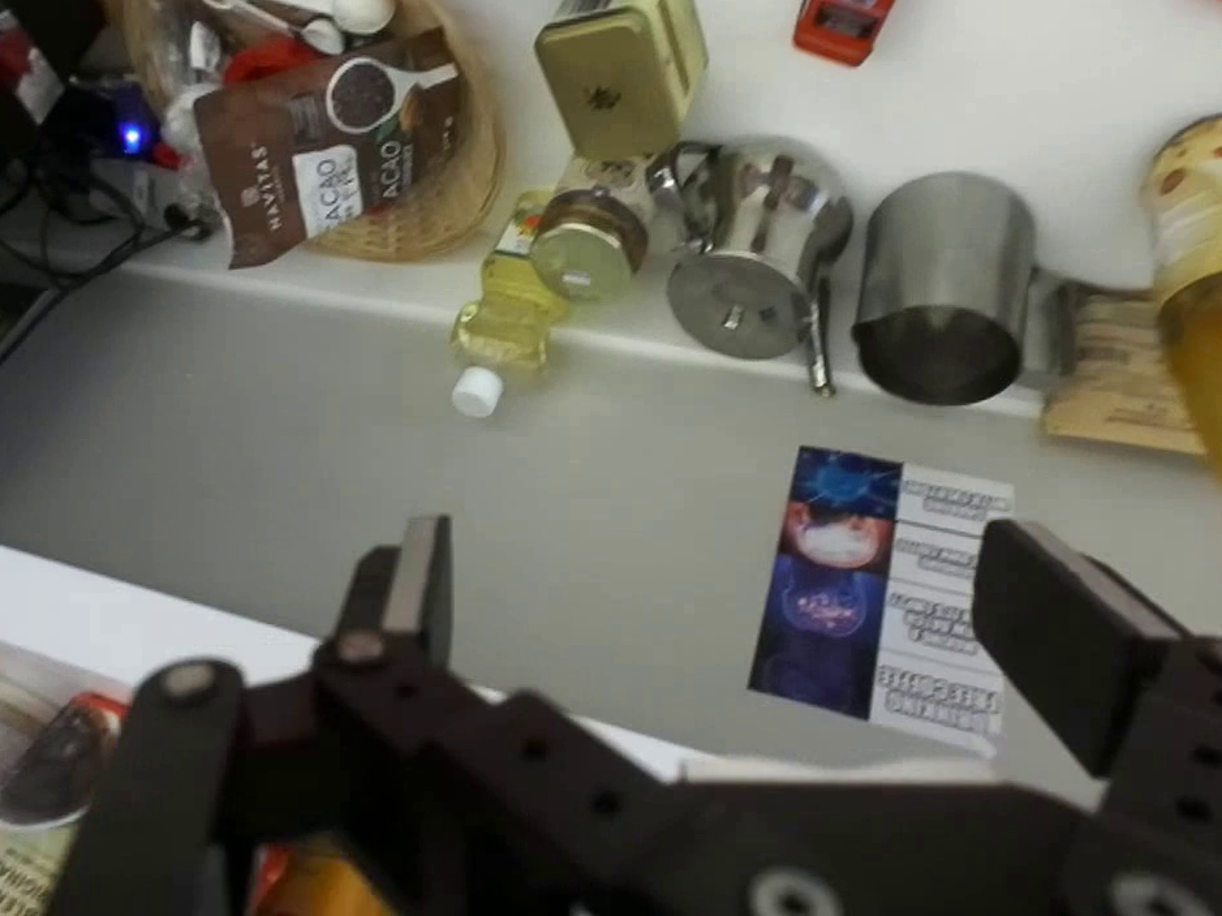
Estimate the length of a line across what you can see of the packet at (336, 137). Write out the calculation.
Physical span: about 10.7 cm
Edges: (315, 62), (358, 215)
Span in pixels = sqrt((358 - 315)^2 + (215 - 62)^2) = 159 px
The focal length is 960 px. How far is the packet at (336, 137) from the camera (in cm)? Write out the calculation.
Distance from the camera = focal length * physical span / span in pixels = 960 * 10.7 / 159 = 64.6 cm
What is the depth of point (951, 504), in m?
0.622
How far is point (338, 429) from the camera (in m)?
0.756
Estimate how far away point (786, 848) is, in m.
0.077
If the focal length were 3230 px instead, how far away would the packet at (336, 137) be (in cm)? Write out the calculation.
Distance from the camera = focal length * physical span / span in pixels = 3230 * 10.7 / 159 = 217.4 cm
